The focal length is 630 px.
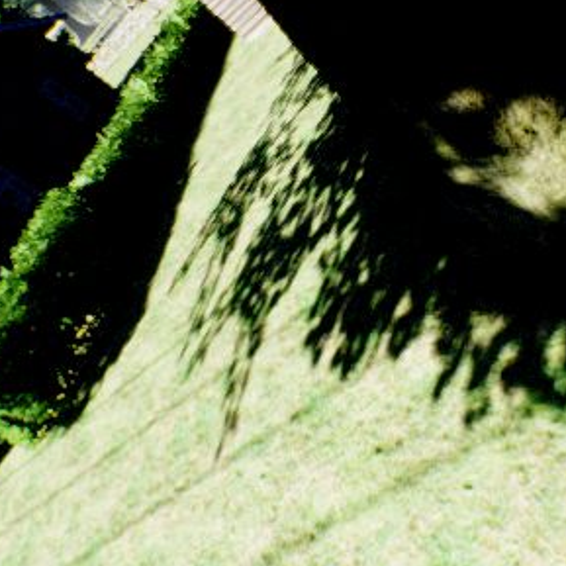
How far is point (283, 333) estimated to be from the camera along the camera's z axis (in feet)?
26.8

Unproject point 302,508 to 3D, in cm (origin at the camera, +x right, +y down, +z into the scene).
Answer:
(23, 199, 631)

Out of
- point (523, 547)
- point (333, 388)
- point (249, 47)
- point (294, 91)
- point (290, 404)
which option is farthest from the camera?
point (249, 47)

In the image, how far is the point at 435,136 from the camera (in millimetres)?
3779

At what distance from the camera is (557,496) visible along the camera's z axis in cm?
438

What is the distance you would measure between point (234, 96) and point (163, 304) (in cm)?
697

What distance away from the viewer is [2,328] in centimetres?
1190

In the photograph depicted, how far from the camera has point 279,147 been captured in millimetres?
11765

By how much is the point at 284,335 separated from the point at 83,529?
3.98m

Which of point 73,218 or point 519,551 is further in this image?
point 73,218

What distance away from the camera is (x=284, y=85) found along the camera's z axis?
1362 cm

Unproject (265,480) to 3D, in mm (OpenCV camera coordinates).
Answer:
(-130, 1920, 6959)

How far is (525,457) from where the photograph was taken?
4692 millimetres

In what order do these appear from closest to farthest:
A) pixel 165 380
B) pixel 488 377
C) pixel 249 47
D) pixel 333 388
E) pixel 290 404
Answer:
pixel 488 377 < pixel 333 388 < pixel 290 404 < pixel 165 380 < pixel 249 47

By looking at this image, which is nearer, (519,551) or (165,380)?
(519,551)

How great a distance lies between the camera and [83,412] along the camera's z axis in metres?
12.0

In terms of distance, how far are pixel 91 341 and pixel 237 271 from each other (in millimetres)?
3996

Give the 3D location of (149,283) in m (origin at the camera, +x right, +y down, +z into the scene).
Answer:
(-2.60, -0.13, 13.11)

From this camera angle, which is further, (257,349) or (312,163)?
(312,163)

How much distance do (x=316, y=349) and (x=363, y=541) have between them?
91.2 inches

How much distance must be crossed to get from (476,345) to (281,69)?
1077 cm

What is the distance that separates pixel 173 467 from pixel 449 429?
4.30 meters

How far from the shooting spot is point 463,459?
5123 mm
